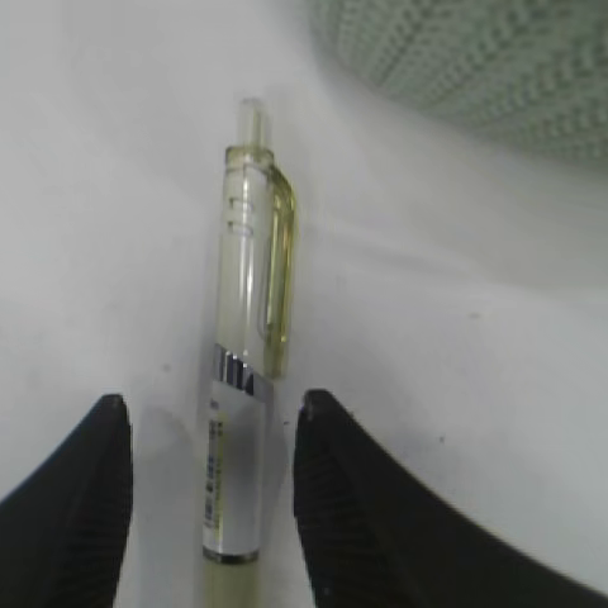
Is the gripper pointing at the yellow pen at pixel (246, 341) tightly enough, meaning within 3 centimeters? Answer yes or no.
Yes
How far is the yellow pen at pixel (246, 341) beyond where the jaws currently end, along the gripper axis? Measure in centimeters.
1.1 centimeters
